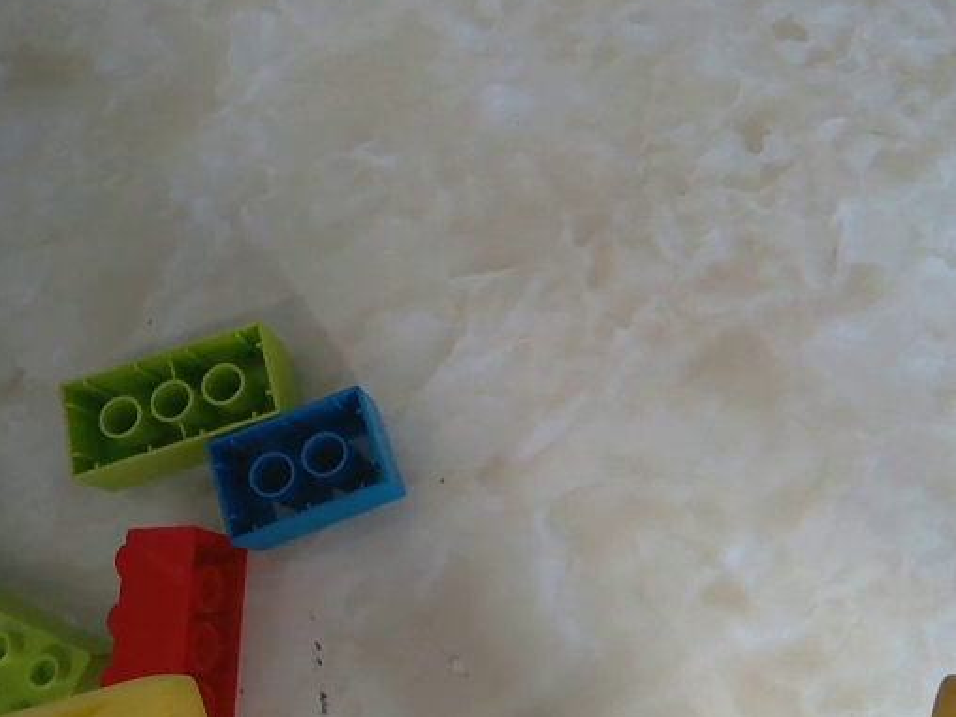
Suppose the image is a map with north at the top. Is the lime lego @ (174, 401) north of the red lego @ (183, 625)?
yes
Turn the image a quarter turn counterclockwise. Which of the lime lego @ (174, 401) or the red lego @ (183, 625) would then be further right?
the red lego
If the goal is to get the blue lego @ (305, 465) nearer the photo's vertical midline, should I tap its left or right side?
left
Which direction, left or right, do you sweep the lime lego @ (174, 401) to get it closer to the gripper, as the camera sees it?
right
